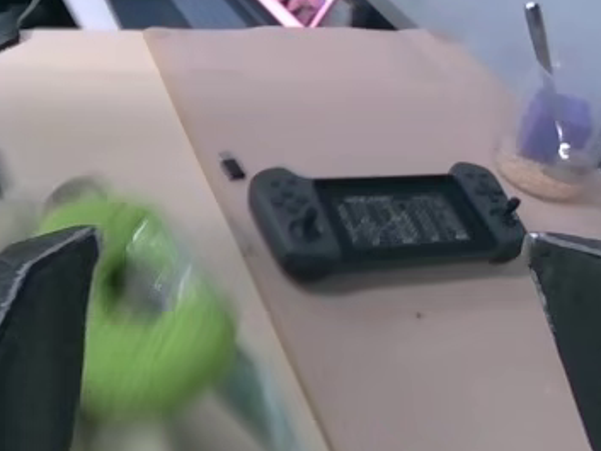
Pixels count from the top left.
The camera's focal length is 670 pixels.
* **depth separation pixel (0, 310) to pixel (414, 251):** 42.7 cm.
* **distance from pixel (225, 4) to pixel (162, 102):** 61.6 cm.
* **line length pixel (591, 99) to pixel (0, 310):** 61.7 cm.
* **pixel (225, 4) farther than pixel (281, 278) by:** 68.9 cm.
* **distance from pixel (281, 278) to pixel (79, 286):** 37.8 cm.
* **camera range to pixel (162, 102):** 60.5 cm.
